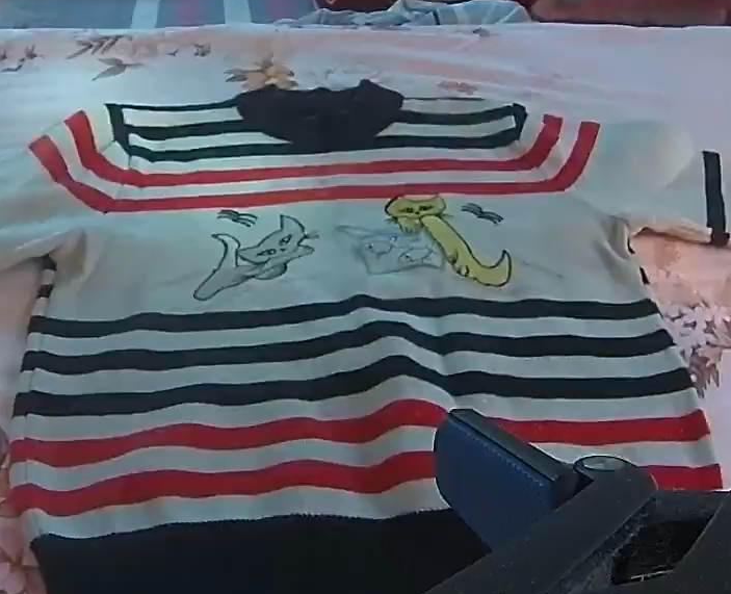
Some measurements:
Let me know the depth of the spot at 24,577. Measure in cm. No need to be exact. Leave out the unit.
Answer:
33
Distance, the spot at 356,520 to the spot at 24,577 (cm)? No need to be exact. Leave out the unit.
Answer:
17
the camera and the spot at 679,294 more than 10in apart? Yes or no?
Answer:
Yes
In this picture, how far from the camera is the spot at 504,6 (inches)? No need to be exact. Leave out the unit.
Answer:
54
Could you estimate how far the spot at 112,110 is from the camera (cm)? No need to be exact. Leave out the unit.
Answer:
64
